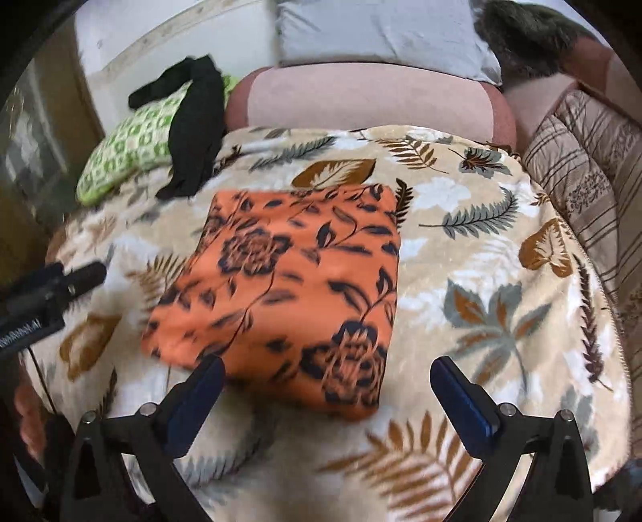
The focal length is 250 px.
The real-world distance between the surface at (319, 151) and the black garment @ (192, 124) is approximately 32.4cm.
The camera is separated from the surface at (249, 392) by 21.6cm.
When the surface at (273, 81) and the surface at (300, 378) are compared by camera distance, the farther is the surface at (273, 81).
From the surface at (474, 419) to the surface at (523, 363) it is 22.8cm.
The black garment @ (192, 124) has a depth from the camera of 43.4cm.
